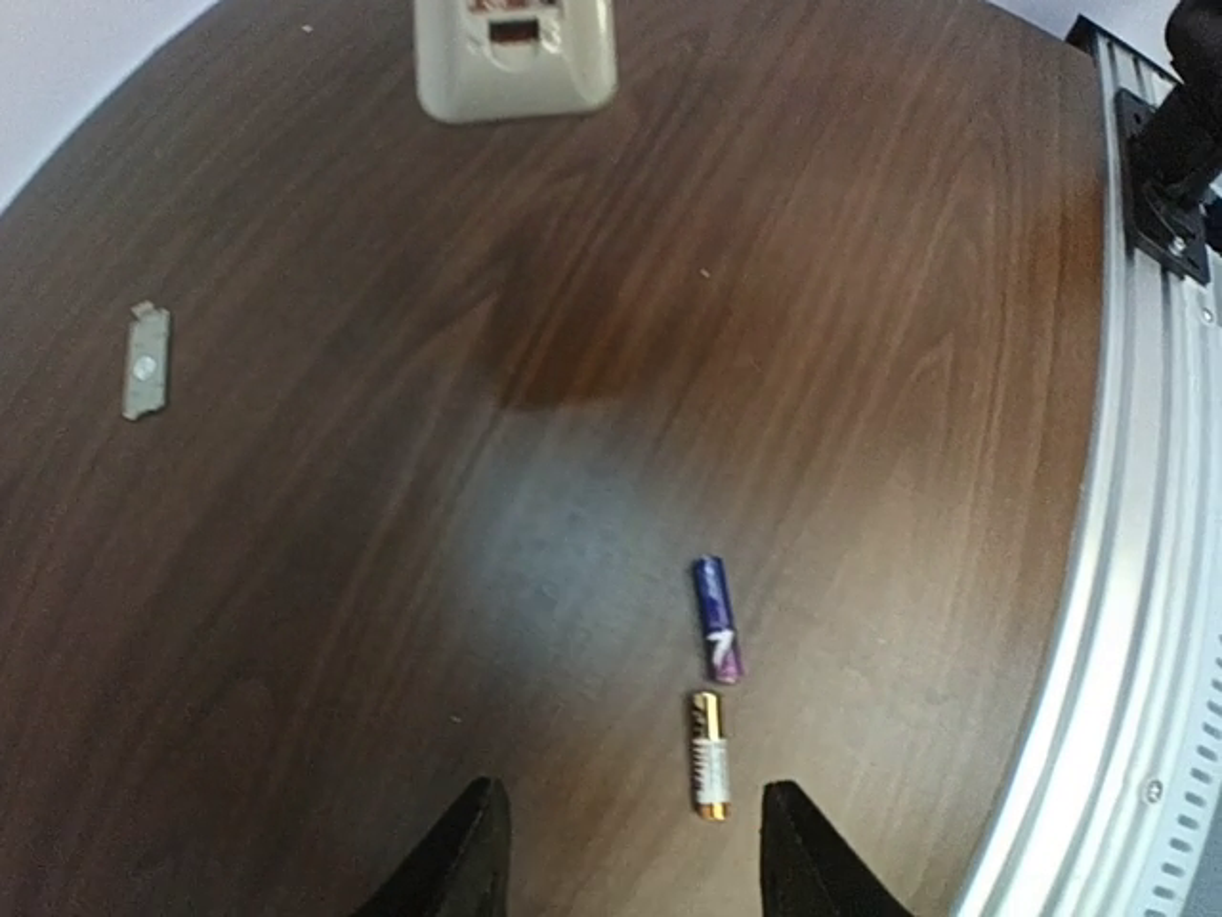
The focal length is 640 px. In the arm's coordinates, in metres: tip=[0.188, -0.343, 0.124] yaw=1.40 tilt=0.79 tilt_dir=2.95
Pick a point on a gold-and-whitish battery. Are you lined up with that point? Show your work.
Gold-and-whitish battery: at (711, 774)
Going straight down, the gripper lands at: (626, 761)
Offset right in the picture ≈ 0.028 m
Offset up in the picture ≈ -0.004 m
Picture right, in the arm's axes = (cos(yaw), sin(yaw)) = (cos(1.40), sin(1.40)) = (0.170, 0.985)
Picture up, in the arm's axes = (-sin(yaw), cos(yaw)) = (-0.985, 0.170)
Move = offset right × picture right + offset up × picture up = 0.028 × (0.170, 0.985) + (-0.004) × (-0.985, 0.170) = (0.009, 0.027) m
New position = tip + move = (0.188, -0.343) + (0.009, 0.027) = (0.197, -0.316) m
Length of the move = √(0.009² + 0.027²) = 0.028 m
Lined up (within 0.02 m)? 0.028 ≥ 0.02, so no
